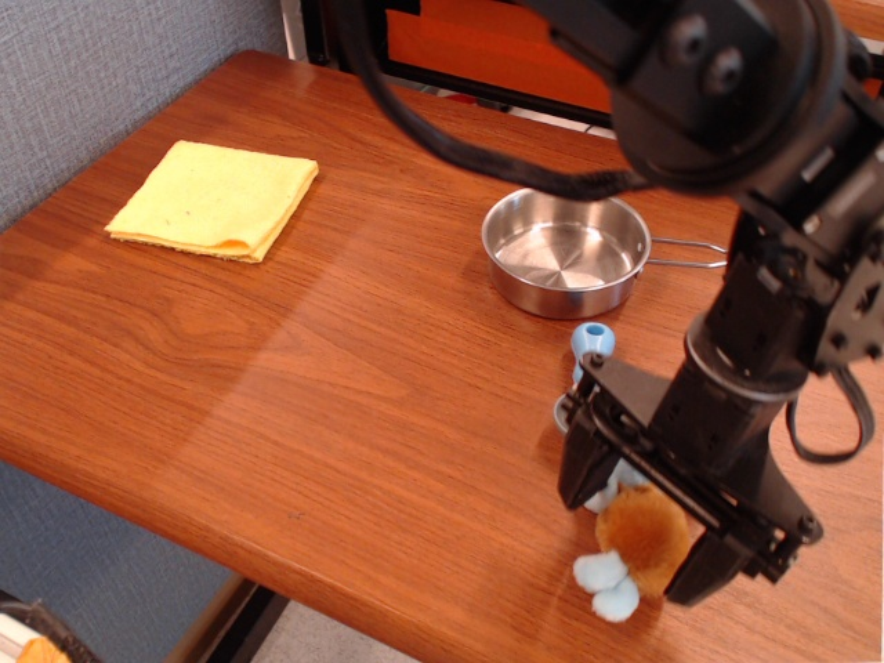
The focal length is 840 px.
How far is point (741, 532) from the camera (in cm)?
29.3
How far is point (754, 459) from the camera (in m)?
0.30
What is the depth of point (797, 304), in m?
0.24
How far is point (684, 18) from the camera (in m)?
0.14
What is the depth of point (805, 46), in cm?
15.7
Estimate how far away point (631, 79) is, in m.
0.15
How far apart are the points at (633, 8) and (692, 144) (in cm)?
3.3
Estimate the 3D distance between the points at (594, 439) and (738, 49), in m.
0.20
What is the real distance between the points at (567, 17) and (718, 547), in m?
0.22
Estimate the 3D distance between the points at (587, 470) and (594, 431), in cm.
2.1
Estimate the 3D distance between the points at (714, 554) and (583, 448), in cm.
6.1
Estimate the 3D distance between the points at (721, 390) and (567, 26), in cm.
14.7
